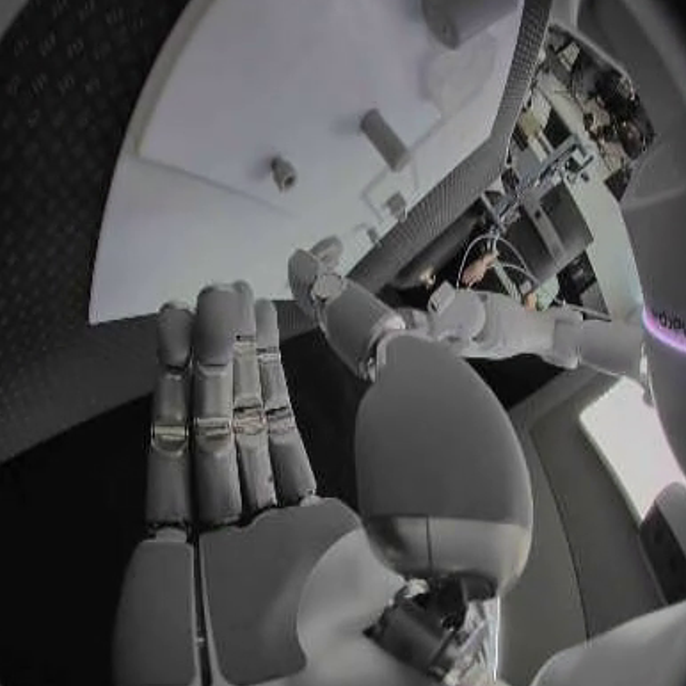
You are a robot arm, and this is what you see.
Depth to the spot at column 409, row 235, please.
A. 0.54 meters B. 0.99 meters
A.

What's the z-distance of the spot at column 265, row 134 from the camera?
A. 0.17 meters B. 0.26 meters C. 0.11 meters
C.

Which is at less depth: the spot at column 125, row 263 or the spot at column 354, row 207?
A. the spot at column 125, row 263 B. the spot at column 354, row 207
A.

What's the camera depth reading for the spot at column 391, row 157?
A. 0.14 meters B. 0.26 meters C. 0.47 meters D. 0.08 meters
A.

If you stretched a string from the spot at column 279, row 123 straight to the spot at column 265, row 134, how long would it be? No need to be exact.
0.01 meters

